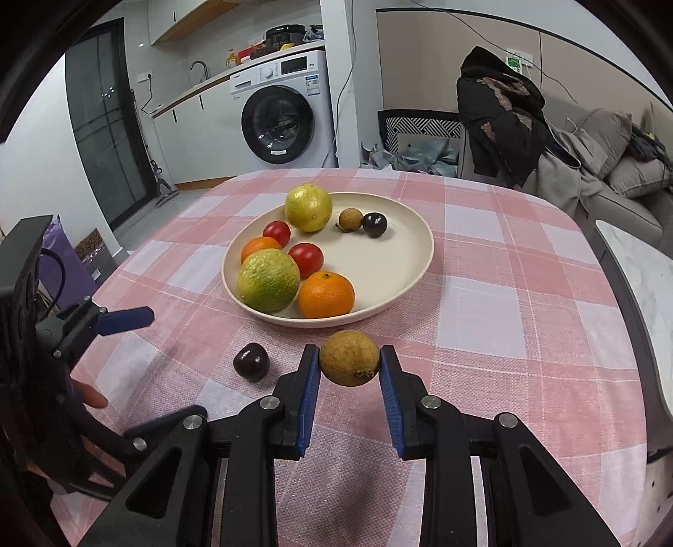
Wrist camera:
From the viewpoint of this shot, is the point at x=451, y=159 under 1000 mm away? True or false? false
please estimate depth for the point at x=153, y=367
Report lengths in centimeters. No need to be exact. 17 cm
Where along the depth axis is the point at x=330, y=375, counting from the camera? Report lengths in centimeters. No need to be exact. 11 cm
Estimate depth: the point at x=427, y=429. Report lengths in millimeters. 71 mm
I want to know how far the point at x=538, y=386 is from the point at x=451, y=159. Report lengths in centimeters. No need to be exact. 168 cm
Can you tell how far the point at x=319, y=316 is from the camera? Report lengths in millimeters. 172 mm
